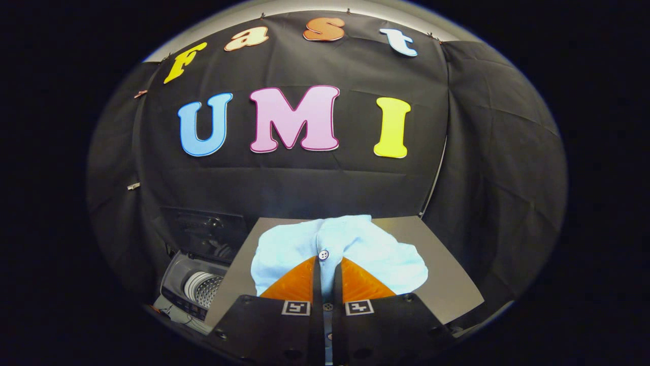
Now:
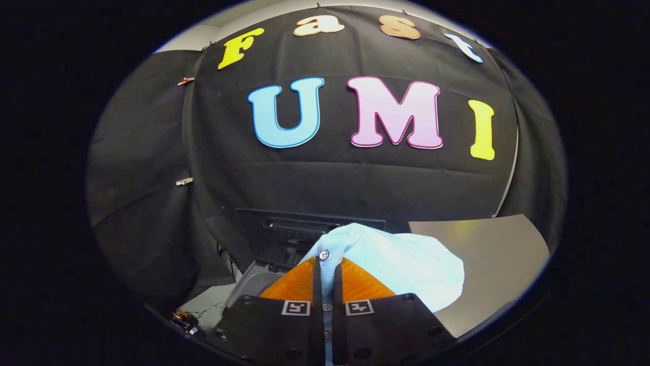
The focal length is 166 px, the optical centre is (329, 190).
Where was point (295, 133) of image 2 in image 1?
[208, 143]
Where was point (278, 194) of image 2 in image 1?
[200, 196]
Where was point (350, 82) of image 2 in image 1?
[252, 95]
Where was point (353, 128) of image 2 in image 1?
[252, 137]
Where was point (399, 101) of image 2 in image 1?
[293, 108]
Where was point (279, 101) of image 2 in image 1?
[198, 116]
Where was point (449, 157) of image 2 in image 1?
[347, 157]
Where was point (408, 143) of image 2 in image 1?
[301, 146]
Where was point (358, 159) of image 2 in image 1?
[258, 164]
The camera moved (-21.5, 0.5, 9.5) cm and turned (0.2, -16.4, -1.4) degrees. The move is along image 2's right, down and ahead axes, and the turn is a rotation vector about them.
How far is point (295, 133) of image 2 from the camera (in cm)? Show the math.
In image 1: (208, 143)
Lens distortion: too large to triangulate
Depth by eye ≈ 59.3 cm
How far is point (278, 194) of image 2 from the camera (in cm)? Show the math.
In image 1: (200, 196)
Lens distortion: too large to triangulate
Depth by eye ≈ 71.8 cm
